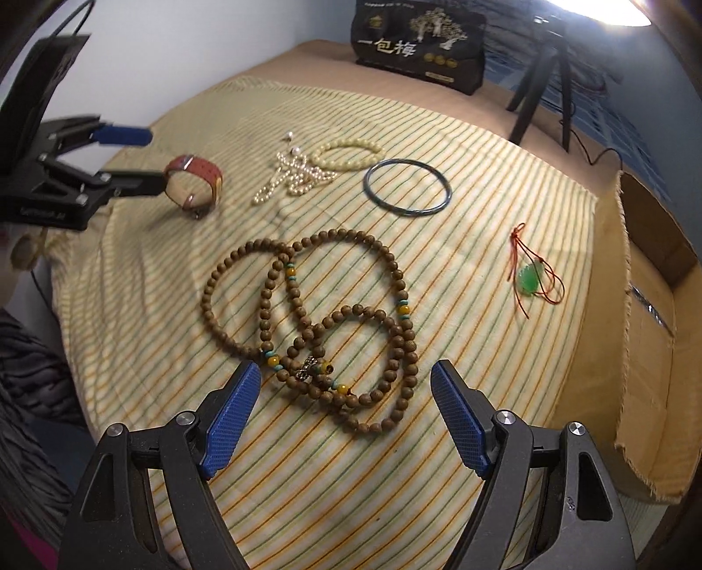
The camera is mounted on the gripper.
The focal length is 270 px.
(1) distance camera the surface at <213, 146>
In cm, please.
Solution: 25.6 centimeters
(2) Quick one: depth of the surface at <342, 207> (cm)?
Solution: 19.3 centimeters
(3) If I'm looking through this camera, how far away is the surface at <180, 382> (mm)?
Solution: 142 millimeters
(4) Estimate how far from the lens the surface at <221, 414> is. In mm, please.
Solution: 74 millimeters
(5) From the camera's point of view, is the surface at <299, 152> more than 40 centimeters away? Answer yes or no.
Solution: no
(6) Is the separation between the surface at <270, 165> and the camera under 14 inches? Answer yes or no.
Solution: yes
